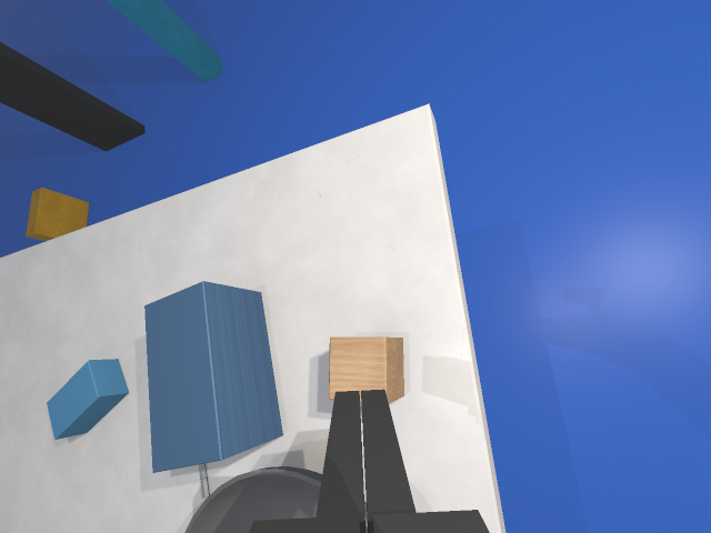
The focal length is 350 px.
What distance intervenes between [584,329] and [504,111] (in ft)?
2.210

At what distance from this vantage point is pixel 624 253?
0.890 m

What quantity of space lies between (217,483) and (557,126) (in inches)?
45.56

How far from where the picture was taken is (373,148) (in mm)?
306

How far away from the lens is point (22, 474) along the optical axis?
41.7 cm

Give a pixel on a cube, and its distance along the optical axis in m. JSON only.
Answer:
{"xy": [367, 365], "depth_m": 0.228}

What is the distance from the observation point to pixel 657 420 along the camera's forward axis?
80.4 centimetres

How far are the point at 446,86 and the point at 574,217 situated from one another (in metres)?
0.598

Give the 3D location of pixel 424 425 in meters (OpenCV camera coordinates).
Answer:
(0.048, 0.111, 0.245)

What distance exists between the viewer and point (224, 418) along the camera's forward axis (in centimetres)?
24.1

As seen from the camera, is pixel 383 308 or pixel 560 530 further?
pixel 560 530

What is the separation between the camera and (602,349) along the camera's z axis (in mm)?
871

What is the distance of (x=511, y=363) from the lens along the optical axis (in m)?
0.946

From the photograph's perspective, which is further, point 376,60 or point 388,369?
point 376,60

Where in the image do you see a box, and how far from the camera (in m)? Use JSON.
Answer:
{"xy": [209, 375], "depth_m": 0.244}

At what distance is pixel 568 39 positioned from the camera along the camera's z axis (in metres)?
1.048

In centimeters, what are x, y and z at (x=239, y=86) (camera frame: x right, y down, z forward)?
(-52.8, -82.1, 160.6)

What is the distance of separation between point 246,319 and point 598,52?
1.244 metres

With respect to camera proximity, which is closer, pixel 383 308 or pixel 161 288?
pixel 383 308

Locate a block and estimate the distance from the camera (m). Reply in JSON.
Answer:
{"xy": [87, 398], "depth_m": 0.348}
